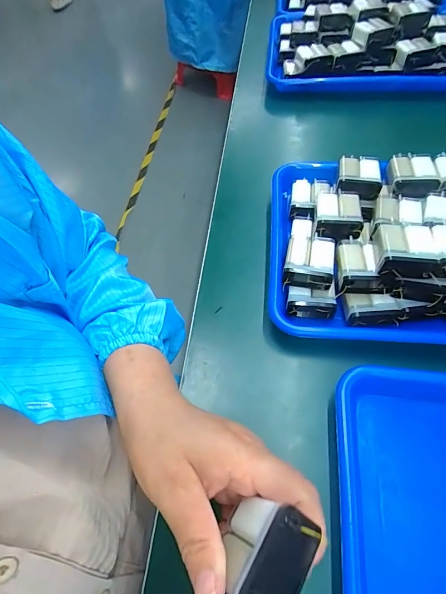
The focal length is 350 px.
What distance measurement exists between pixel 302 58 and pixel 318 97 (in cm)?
6.8

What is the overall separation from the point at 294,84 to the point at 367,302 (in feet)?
1.400

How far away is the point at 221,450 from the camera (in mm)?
191

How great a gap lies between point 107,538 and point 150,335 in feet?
0.461

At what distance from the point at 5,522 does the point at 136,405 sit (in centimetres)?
8.9

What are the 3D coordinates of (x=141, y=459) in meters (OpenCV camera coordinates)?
(-0.048, 0.095, 0.202)

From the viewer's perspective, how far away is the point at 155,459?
19.8 centimetres

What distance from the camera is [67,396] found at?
209mm

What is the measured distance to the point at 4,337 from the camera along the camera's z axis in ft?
0.619

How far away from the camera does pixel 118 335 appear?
0.910 feet

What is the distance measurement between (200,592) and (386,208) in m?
0.392

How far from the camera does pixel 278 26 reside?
74.4 cm

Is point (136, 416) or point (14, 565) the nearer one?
point (14, 565)

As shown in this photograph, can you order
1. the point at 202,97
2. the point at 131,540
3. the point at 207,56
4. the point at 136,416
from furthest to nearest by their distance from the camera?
the point at 202,97 > the point at 207,56 > the point at 131,540 > the point at 136,416

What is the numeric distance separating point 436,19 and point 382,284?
1.830ft

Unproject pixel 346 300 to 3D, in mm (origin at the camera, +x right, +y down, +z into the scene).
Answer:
(121, 4, 358)

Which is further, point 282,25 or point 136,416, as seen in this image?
point 282,25

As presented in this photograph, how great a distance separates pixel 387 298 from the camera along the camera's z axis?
1.167 feet

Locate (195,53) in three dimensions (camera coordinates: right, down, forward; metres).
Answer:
(-0.156, -1.348, 1.984)

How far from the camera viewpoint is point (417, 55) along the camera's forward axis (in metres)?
0.585

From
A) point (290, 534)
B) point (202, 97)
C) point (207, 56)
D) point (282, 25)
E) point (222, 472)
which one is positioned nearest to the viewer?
point (290, 534)

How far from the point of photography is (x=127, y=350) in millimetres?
266

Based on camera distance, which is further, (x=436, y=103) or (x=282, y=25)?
(x=282, y=25)
